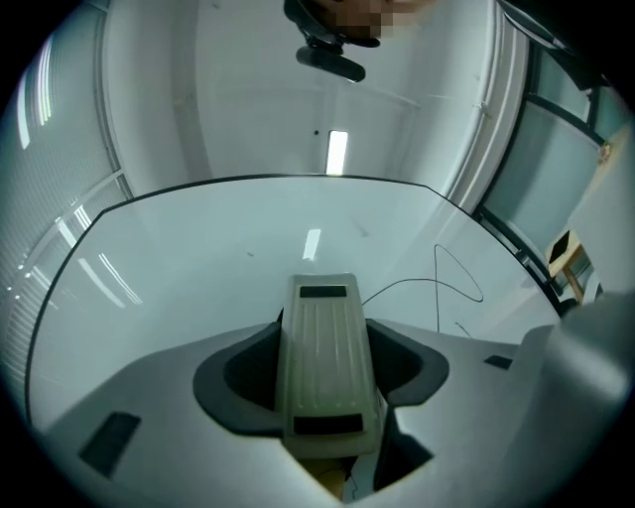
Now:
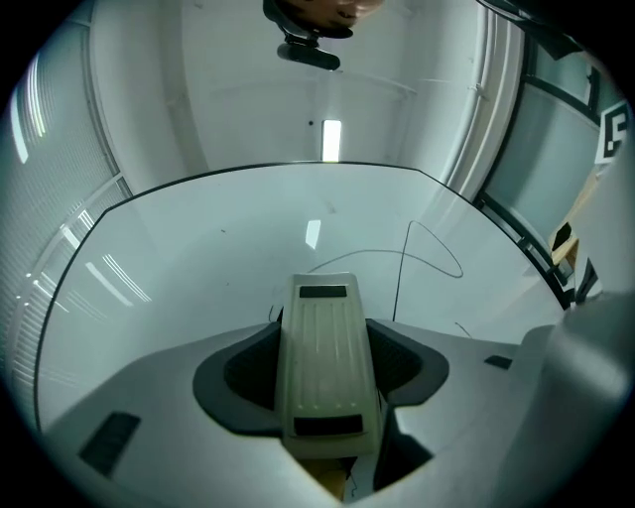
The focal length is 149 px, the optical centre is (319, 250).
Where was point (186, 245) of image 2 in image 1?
[213, 263]
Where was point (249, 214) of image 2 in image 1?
[282, 230]
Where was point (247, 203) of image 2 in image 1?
[276, 217]
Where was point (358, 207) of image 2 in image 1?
[386, 227]
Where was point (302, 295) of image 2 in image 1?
on the gripper
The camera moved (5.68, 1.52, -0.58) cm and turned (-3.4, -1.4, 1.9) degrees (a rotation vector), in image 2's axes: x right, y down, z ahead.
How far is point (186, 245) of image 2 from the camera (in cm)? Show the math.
In image 1: (213, 263)
Lens distortion: too large to triangulate
Estimated depth ≈ 15.0 cm
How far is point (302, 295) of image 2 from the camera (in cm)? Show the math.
In image 1: it moves with the camera, so can't triangulate
Estimated depth ≈ 10.7 cm
